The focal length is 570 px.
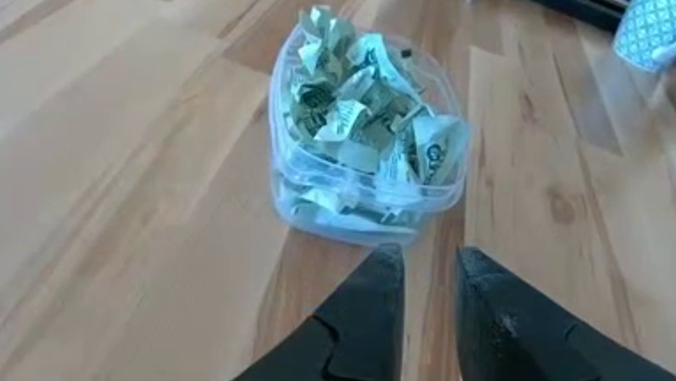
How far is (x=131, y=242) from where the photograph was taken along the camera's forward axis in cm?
24.2

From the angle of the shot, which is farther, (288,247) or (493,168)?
(493,168)

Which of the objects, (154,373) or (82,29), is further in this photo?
(82,29)

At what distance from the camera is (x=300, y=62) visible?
0.280 metres

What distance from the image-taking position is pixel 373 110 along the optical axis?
0.859ft

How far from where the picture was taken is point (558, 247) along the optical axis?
31.9 cm

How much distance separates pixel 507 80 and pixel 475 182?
16.7cm

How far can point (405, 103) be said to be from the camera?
0.883 ft

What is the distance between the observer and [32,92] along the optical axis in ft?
0.964

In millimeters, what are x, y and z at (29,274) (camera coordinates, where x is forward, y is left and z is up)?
(218, 113, -31)

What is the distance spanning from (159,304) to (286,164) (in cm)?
7.7

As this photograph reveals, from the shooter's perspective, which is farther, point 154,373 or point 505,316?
point 154,373

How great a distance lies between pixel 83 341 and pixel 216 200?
0.089 metres

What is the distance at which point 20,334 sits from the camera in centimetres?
20.1

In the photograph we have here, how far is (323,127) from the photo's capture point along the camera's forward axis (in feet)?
0.844

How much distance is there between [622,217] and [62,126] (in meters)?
0.333

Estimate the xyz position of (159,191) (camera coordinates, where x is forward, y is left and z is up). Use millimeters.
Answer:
(268, 80, 0)

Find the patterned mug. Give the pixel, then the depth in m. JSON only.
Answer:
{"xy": [668, 6], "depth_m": 0.560}
